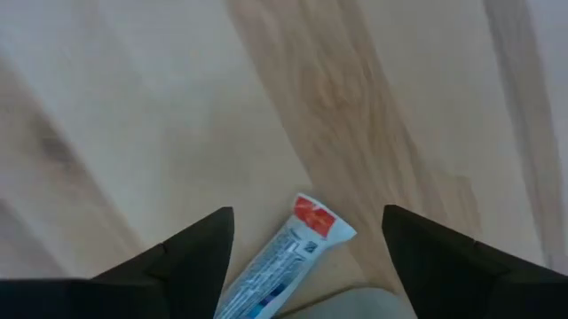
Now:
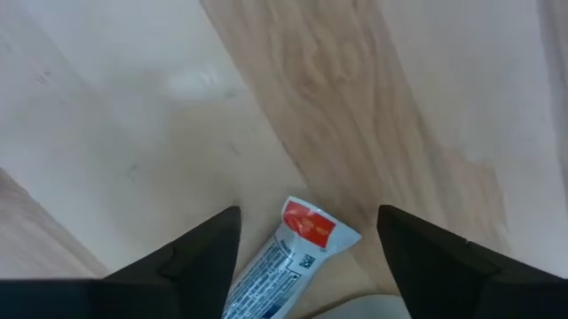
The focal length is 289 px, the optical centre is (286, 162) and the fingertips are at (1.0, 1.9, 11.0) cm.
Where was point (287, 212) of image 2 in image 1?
[296, 205]
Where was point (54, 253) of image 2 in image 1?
[104, 229]
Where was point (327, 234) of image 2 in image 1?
[328, 226]
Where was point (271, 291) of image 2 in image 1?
[279, 270]
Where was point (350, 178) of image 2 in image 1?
[348, 181]
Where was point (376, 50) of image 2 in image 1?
[372, 80]
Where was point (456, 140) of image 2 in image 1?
[437, 157]
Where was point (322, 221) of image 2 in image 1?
[325, 215]
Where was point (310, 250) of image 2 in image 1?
[313, 238]
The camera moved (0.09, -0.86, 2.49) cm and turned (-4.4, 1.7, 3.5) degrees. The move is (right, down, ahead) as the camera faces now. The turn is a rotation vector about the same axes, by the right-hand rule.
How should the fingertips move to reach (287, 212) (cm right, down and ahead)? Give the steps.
Same point in image 1: (296, 205)
Lens distortion: small
With the camera's turn undone = (296, 205) rotated by (4.4, -1.7, -3.5) degrees = (289, 182)
Parallax in y = 182 − 212 = -30 px
Pixels from centre = 182 − 162 = 20 px
Depth = (focal length × move down − pixels from centre × move ahead) ÷ parallax = (289 × (-0.86) − 20 × 2.49) ÷ (-30) = (-248.54 − 49.8) ÷ (-30) = -298.34 ÷ (-30) = 9.9 cm
Right of the camera = (x − centre x) × depth ÷ focal length = (287 − 286) × 9.9 ÷ 289 = 0.0 cm
Down from the camera = (y − centre y) × depth ÷ focal length = (212 − 162) × 9.9 ÷ 289 = 1.7 cm
From the fingertips = (right, down, depth) − fingertips = (0.0, 1.7, 9.9) − (1.0, 1.9, 11.0) = (-1.0, -0.2, -1.1) cm
Is that point where the fingertips would close? yes
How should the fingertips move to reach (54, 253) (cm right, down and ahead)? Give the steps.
Same point in image 1: (104, 229)
Lens distortion: small
With the camera's turn undone = (104, 229) rotated by (4.4, -1.7, -3.5) degrees = (99, 218)
Parallax in x = 99 − 54 = 45 px
Pixels from centre = 99 − 286 = -187 px
Depth = (focal length × move right − pixels from centre × move ahead) ÷ parallax = (289 × 0.09 − (-187) × 2.49) ÷ 45 = (26.01 − (-465.63)) ÷ 45 = 491.64 ÷ 45 = 10.9 cm
Right of the camera ≈ -8.9 cm
Down from the camera ≈ 3.5 cm
From the fingertips = (right, down, depth) − fingertips = (-8.9, 3.5, 10.9) − (1.0, 1.9, 11.0) = (-9.9, 1.6, -0.1) cm
Is that point where the fingertips would close? no
